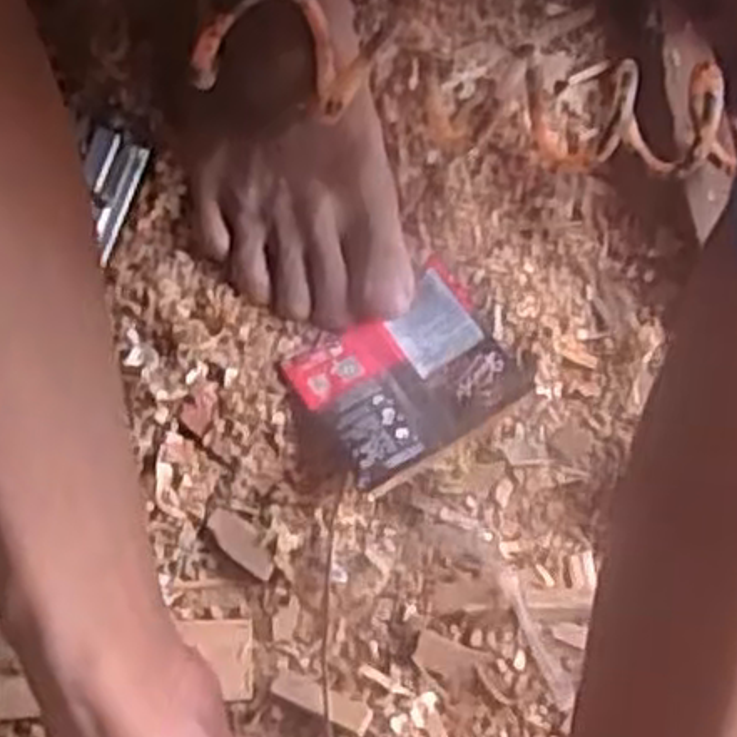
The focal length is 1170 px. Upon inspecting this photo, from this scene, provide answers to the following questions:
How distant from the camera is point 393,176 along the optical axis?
0.572 m

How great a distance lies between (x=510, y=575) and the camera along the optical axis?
527 mm

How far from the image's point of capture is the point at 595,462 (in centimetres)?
54.7

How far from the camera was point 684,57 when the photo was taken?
0.582m

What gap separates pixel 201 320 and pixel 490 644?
0.203 m

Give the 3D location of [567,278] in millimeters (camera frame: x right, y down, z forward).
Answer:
(98, -44, 572)

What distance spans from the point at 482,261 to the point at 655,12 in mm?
158

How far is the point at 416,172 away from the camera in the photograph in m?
0.574

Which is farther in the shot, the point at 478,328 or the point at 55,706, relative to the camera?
the point at 478,328

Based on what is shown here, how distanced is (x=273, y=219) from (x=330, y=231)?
0.028 m

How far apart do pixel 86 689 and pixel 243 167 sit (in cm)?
28.9

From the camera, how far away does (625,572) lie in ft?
1.133

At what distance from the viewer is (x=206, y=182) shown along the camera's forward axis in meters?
0.559

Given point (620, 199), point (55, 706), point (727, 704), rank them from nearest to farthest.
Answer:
point (727, 704) → point (55, 706) → point (620, 199)

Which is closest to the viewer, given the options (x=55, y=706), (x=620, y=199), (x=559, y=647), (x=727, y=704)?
(x=727, y=704)

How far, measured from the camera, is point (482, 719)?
52.0cm

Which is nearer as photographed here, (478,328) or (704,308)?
(704,308)

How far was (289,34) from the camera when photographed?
53.2 centimetres

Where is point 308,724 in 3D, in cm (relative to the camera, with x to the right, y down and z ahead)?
(-2.7, 16.0, 52.3)

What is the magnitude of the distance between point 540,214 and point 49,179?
28.3 centimetres

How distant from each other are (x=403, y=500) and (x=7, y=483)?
0.238 metres

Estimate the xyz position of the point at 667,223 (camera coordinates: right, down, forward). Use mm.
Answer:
(148, -72, 572)

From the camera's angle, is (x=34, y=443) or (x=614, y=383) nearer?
(x=34, y=443)
